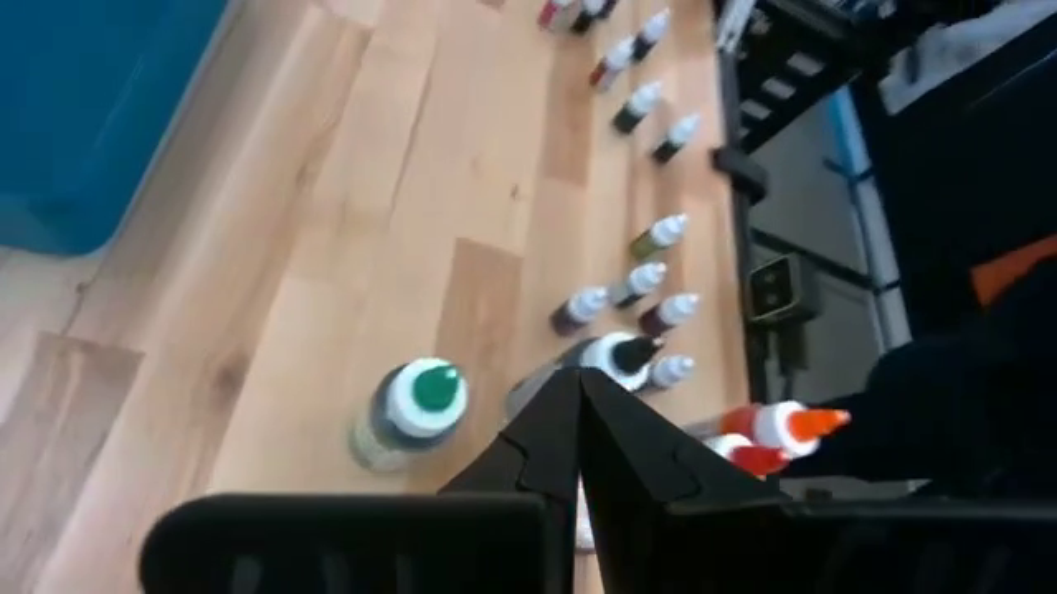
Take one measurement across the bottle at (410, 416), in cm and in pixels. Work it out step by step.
Real span ~ 3.2 cm
Endpoints: (375, 395), (445, 438)
Apparent span = sqrt((445 - 375)**2 + (438 - 395)**2) = 82 px
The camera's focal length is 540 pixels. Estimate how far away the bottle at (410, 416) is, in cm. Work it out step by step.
Distance = focal length * real span / apparent span = 540 * 3.2 / 82 = 21.1 cm
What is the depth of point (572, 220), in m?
0.385
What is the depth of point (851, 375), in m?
1.811
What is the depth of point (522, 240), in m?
0.361
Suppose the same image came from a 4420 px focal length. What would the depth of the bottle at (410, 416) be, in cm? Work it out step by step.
Distance = focal length * real span / apparent span = 4420 * 3.2 / 82 = 172.5 cm
